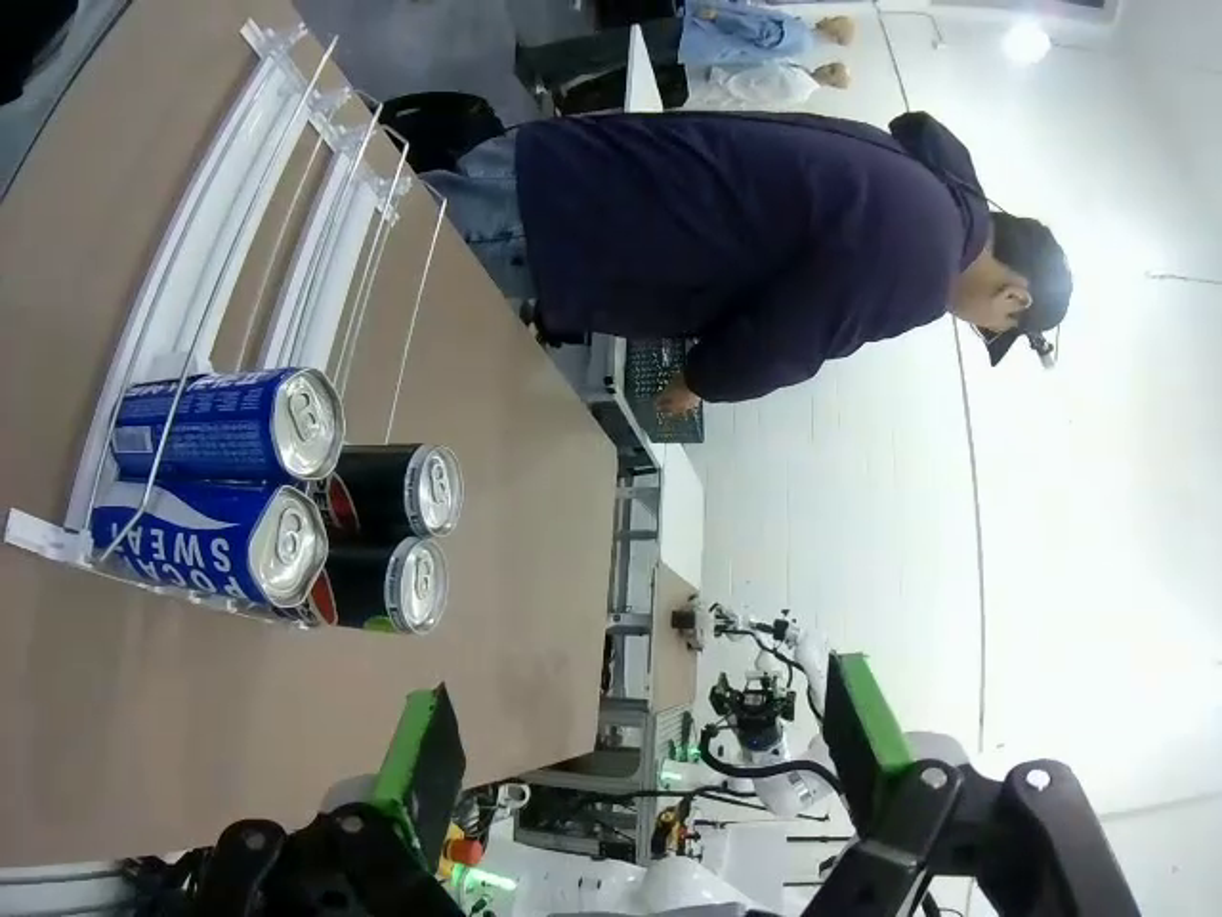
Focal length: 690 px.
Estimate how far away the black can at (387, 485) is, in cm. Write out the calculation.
Actual size ≈ 5.2 cm
Opposite edges: (385, 447), (390, 539)
Size in the image = √((390 − 385)² + (539 − 447)²) = 92 px
Depth = focal length × actual size ÷ size in the image = 690 × 5.2 ÷ 92 = 39.0 cm
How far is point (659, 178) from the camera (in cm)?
89.7
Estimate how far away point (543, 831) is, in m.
2.953
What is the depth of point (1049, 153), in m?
4.286
